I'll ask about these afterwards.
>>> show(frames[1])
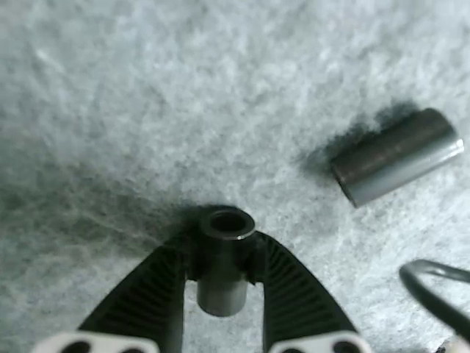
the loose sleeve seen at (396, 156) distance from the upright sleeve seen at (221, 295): 2.7 inches
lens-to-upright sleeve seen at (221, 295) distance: 4.3 inches
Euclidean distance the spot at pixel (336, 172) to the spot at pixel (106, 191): 2.7 inches
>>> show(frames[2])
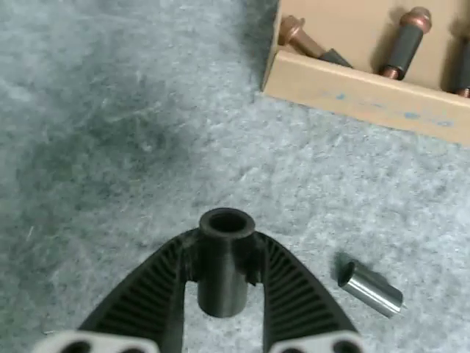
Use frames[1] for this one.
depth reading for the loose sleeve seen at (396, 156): 3.7 inches
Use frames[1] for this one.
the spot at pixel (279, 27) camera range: 3.1 inches
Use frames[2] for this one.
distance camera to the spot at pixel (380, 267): 8.4 inches
